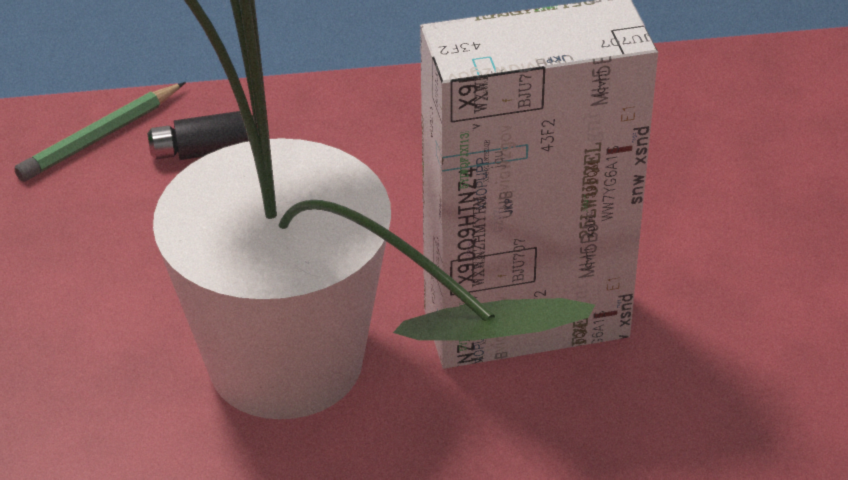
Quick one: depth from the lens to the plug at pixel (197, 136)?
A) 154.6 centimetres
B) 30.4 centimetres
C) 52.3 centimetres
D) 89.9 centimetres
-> D
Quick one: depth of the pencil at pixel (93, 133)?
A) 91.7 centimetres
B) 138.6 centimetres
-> A
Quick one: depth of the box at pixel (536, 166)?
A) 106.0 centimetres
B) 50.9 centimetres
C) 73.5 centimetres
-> C
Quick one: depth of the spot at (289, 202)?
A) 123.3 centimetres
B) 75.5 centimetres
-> B
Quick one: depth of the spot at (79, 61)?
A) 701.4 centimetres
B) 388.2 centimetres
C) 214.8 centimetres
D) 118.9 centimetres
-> C
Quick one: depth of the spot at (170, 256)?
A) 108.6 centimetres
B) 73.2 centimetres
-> B
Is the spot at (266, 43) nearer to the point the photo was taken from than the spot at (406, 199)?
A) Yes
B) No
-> B
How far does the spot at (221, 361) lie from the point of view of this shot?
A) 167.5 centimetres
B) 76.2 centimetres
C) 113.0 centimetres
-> B
